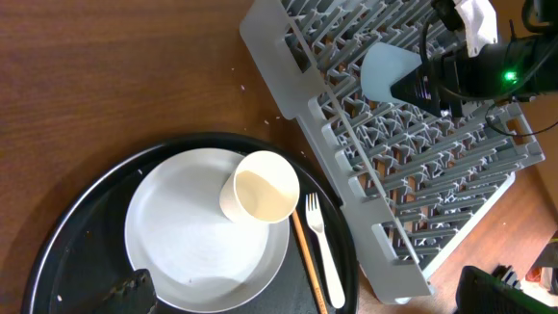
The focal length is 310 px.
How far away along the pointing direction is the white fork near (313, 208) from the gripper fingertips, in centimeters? Approximately 30.6 centimeters.
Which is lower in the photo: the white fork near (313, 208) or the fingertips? The fingertips.
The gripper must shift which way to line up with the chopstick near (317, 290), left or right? Right.
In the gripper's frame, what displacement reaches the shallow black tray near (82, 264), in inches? Left 8.7 inches, down 5.5 inches and forward 6.4 inches.
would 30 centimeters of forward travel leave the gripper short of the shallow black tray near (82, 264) No.
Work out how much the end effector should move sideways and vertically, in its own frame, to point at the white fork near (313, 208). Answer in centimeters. Right 0.6 centimeters and down 16.7 centimeters.
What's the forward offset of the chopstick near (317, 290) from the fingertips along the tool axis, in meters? Approximately 0.236 meters.
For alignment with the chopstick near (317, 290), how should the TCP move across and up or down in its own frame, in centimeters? Right 1.3 centimeters and down 25.1 centimeters.
